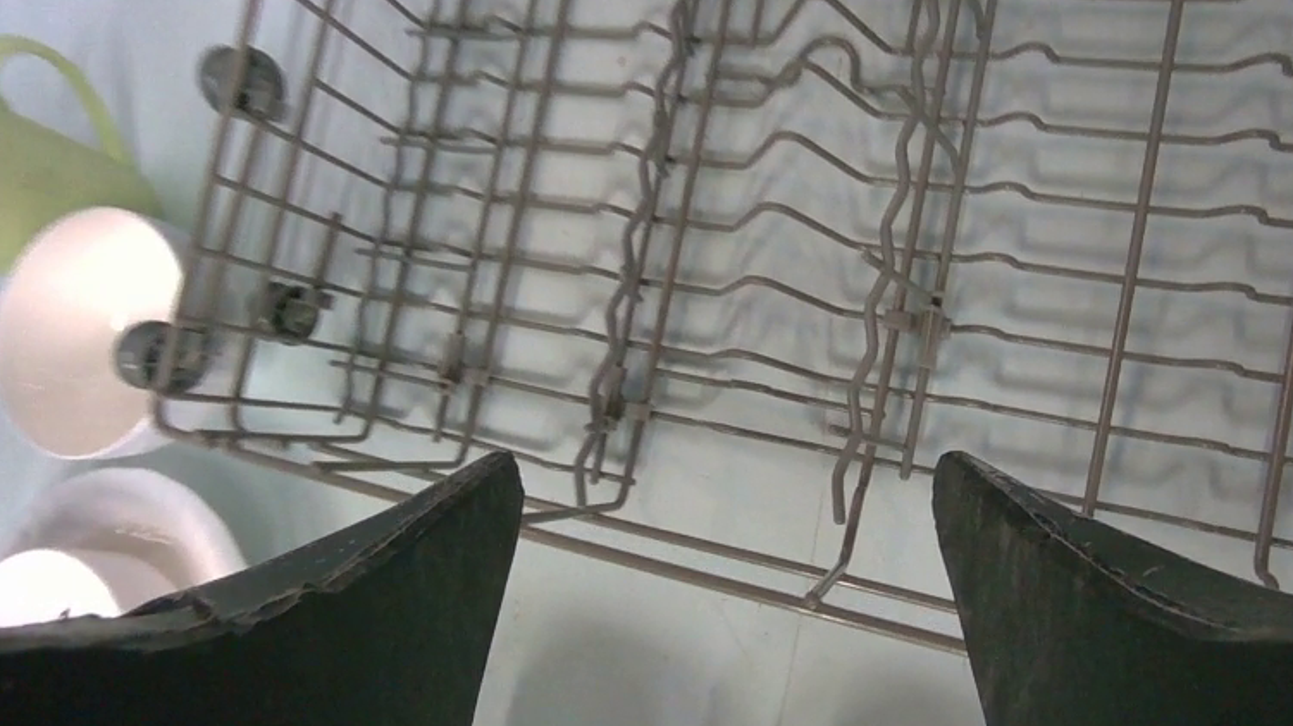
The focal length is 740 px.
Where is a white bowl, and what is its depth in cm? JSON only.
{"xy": [93, 283], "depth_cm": 36.9}
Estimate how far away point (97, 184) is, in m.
0.384
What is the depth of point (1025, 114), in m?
0.299
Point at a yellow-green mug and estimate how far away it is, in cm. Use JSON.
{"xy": [57, 178], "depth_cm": 36.3}
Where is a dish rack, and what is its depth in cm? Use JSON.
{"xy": [727, 234], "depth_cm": 33.3}
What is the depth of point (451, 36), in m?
0.377
